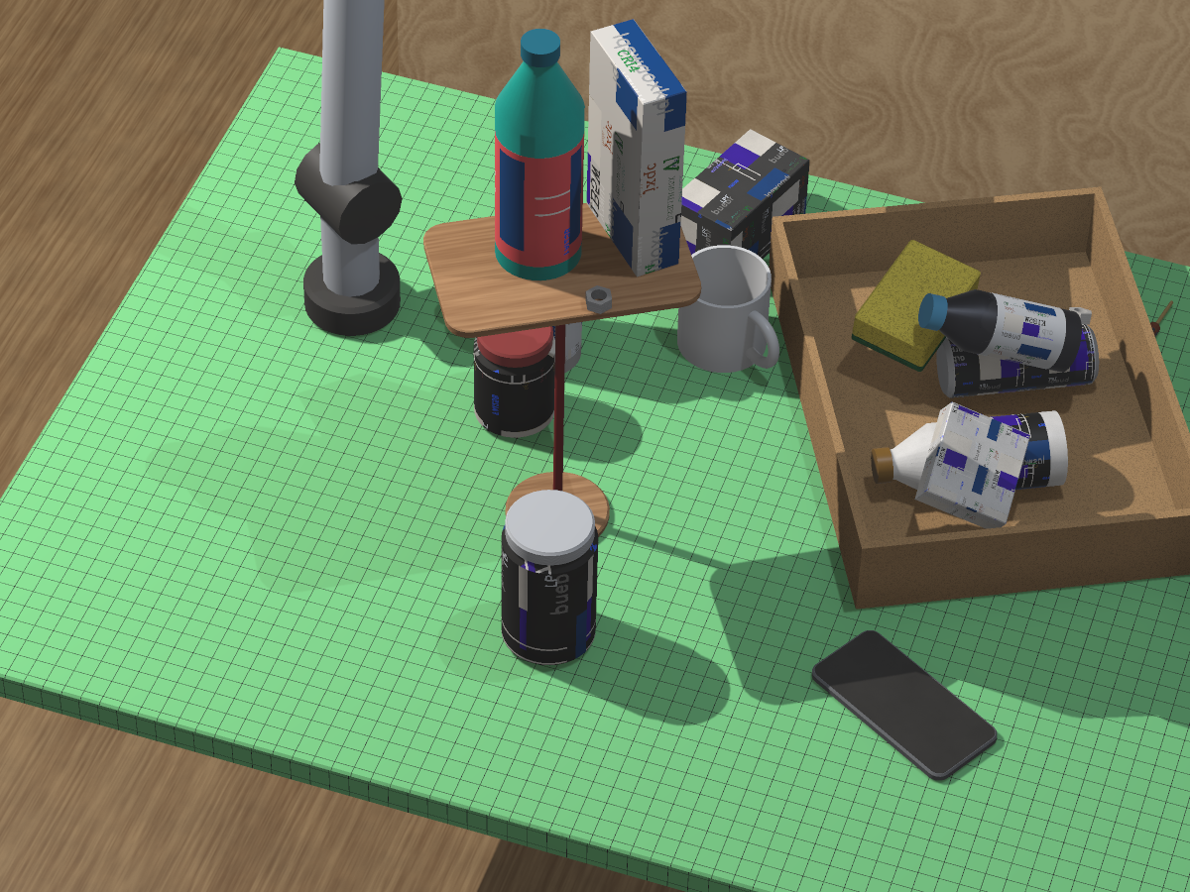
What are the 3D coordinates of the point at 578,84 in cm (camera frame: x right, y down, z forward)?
(-1.7, -38.1, 399.6)

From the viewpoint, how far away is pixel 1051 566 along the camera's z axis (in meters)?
3.147

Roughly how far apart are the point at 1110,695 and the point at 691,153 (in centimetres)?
73.0

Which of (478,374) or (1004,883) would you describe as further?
(478,374)

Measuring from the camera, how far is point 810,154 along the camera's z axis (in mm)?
3956

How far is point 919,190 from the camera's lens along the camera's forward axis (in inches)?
155.19

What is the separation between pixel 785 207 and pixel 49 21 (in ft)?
5.151

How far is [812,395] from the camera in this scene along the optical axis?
3252 mm

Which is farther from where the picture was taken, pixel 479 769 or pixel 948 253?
pixel 948 253

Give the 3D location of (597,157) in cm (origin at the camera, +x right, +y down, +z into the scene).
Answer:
(0.2, -22.8, 298.8)

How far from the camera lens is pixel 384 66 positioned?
4659 mm

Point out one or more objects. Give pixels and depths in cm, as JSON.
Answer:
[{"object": "bottle", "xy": [538, 165], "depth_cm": 289.5}, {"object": "mug", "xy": [729, 312], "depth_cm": 328.2}]

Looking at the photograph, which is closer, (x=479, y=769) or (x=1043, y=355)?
(x=479, y=769)

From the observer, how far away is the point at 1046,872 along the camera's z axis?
2964 mm

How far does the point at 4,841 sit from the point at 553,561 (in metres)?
1.044

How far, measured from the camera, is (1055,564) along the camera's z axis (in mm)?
3146

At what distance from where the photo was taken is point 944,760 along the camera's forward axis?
9.936 feet

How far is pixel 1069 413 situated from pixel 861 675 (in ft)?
1.191
